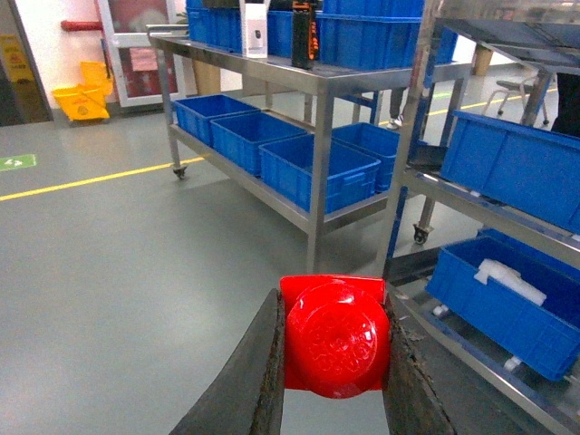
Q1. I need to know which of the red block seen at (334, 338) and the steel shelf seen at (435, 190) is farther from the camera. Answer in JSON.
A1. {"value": "steel shelf"}

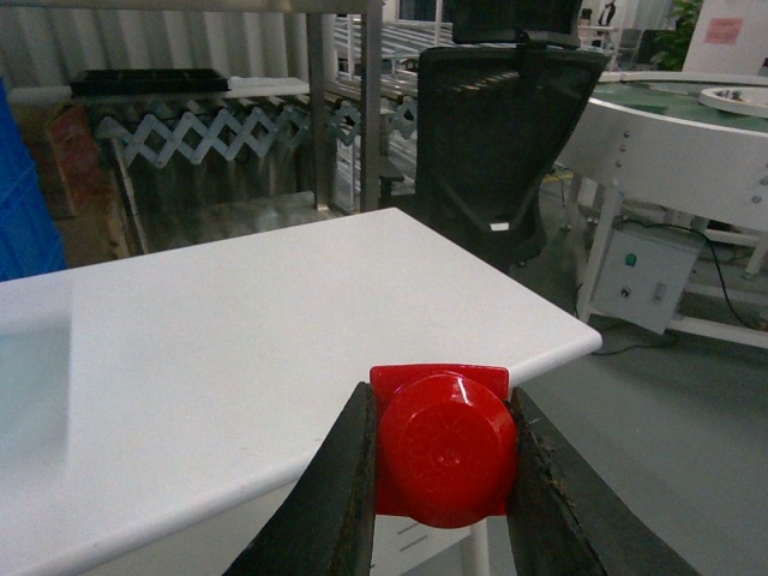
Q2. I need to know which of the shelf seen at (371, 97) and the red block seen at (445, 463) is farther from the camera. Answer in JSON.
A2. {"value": "shelf"}

